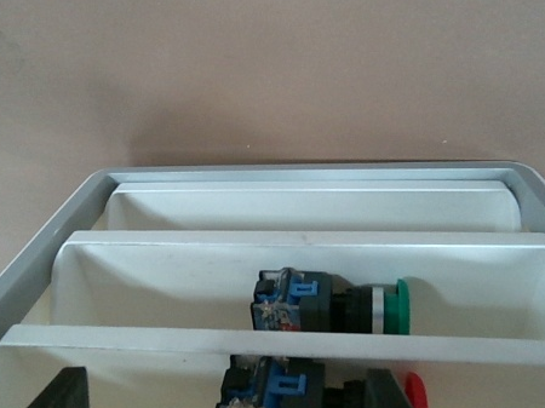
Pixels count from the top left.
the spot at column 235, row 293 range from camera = 25.9 cm
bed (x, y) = not visible
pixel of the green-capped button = column 332, row 303
